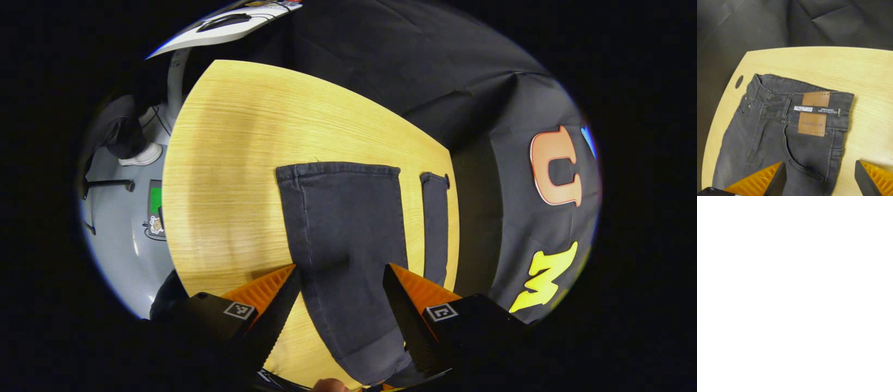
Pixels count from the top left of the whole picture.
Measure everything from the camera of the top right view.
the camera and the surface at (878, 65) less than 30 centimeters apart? Yes
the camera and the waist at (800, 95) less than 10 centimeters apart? No
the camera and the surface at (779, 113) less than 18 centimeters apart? No
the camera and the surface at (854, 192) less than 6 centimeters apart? No
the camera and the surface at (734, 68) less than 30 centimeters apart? No
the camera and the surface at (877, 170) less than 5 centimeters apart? No
